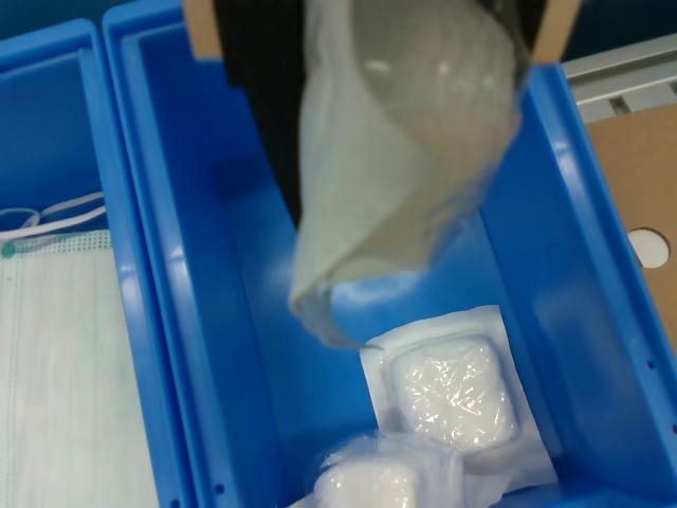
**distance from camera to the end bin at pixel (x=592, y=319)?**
About 226 mm.

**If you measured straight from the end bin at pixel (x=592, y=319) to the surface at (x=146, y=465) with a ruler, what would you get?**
203 mm

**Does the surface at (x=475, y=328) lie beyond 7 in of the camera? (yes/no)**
Yes

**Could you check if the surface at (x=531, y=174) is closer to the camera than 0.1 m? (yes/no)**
No

